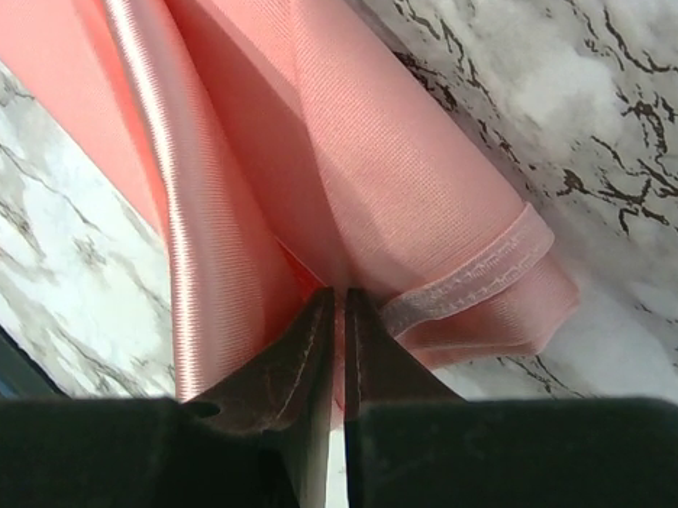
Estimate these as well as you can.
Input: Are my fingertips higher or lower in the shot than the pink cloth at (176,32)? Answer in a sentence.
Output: In the shot, the fingertips appear lower than the pink cloth at (176,32).
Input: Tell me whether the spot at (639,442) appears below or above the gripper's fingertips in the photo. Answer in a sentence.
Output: In the photo, the spot at (639,442) is below the gripper's fingertips.
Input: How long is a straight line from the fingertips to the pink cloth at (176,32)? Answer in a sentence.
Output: The fingertips are 7.5 centimetres from the pink cloth.
